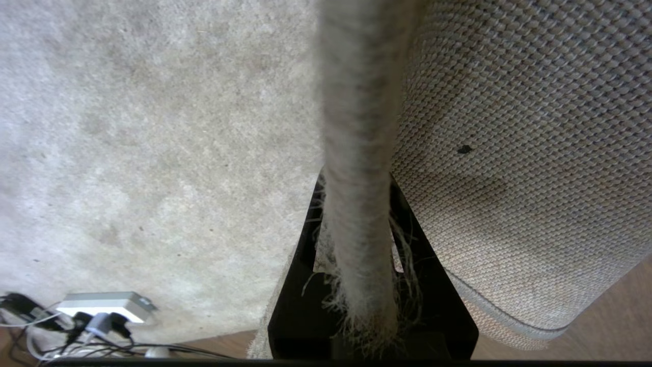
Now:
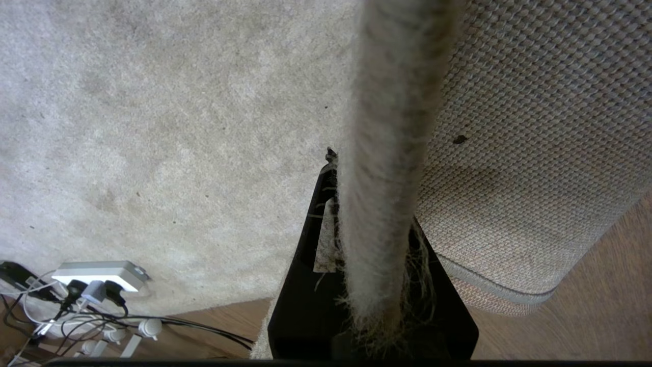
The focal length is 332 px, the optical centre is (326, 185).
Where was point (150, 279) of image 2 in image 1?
[155, 309]
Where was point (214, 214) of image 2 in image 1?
[219, 247]
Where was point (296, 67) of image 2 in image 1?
[298, 105]
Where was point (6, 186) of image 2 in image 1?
[9, 222]
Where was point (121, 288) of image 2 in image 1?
[127, 320]
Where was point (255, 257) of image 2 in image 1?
[262, 287]
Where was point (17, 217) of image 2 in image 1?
[21, 252]
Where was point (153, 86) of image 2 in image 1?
[153, 126]
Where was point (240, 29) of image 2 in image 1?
[240, 70]
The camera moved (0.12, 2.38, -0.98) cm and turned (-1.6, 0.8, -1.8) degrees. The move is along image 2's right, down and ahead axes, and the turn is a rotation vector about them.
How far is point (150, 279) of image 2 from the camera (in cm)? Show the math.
Same point in image 1: (155, 309)
Lens distortion: small
Without the rotation = (155, 309) rotated by (1.6, -0.8, 1.8) degrees = (147, 294)
Shift in y = 294 − 279 = 15 px
Pixels from centre = 294 − 185 = 109 px
Depth = (focal length × move down − pixels from centre × move ahead) ÷ shift = (332 × 2.38 − 109 × (-0.98)) ÷ 15 = (790.16 − (-106.82)) ÷ 15 = 896.98 ÷ 15 = 59.8 cm
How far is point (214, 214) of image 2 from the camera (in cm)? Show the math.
Same point in image 1: (219, 247)
Lens distortion: small
Without the rotation = (219, 247) rotated by (1.6, -0.8, 1.8) degrees = (213, 234)
Shift in y = 234 − 214 = 20 px
Pixels from centre = 234 − 185 = 49 px
Depth = (focal length × move down − pixels from centre × move ahead) ÷ shift = (332 × 2.38 − 49 × (-0.98)) ÷ 20 = (790.16 − (-48.02)) ÷ 20 = 838.18 ÷ 20 = 41.9 cm
